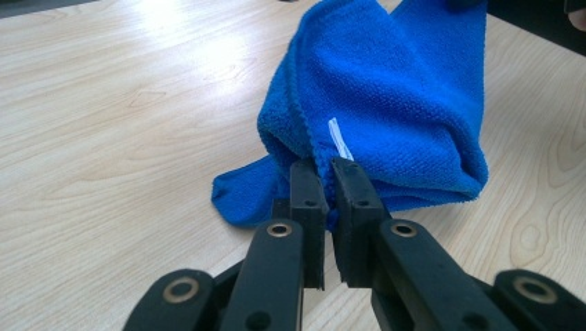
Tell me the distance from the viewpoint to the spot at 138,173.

Roughly 20.4 cm.

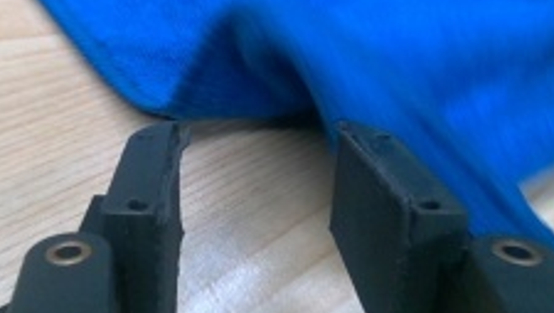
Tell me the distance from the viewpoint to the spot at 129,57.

Roughly 15.4 cm.

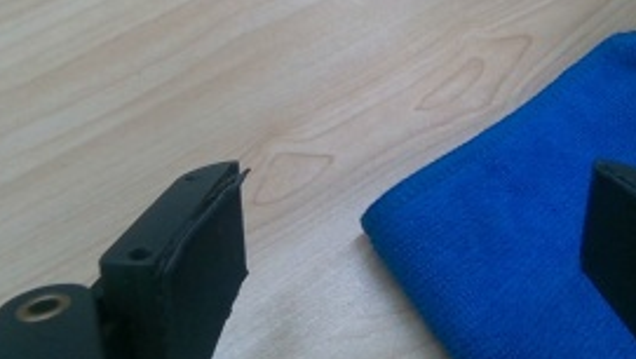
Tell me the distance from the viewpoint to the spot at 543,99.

Roughly 17.7 cm.

